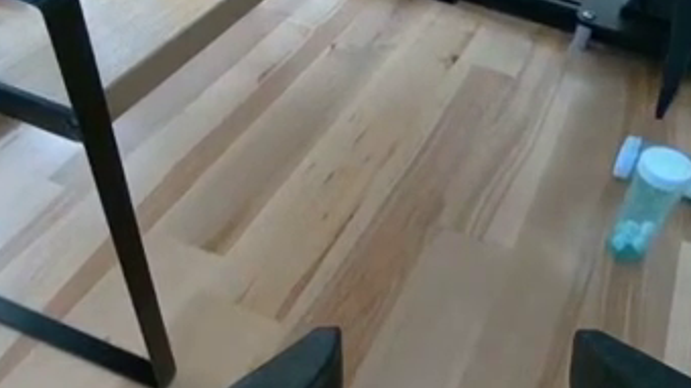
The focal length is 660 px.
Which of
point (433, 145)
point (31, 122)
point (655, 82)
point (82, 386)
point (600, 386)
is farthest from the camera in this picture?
point (655, 82)

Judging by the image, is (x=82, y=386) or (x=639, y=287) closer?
(x=82, y=386)

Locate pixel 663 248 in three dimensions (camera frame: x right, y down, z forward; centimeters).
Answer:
(18.2, 3.1, 35.9)

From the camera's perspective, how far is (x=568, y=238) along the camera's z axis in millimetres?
362

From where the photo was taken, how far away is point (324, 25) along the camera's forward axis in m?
0.521

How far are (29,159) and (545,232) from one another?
0.970 feet

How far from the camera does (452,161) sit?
0.408m

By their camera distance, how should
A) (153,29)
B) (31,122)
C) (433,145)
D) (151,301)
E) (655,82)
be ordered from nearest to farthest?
1. (31,122)
2. (153,29)
3. (151,301)
4. (433,145)
5. (655,82)

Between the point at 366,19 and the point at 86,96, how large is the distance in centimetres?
37.5

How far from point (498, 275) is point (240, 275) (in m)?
0.133

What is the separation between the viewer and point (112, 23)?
0.221 metres

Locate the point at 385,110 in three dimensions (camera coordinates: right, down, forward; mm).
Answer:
(27, -55, 444)

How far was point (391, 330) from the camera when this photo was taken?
31.4cm

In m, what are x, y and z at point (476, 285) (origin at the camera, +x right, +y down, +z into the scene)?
(0.069, 0.048, 0.336)

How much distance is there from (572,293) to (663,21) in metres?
0.282

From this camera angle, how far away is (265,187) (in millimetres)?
384

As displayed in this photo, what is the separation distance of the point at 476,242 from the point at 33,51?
0.234m

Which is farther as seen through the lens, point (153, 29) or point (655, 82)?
point (655, 82)

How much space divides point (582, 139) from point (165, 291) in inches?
11.03

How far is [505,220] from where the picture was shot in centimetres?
37.1

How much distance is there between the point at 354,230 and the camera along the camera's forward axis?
1.186 ft

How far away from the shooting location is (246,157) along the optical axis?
40.3 cm
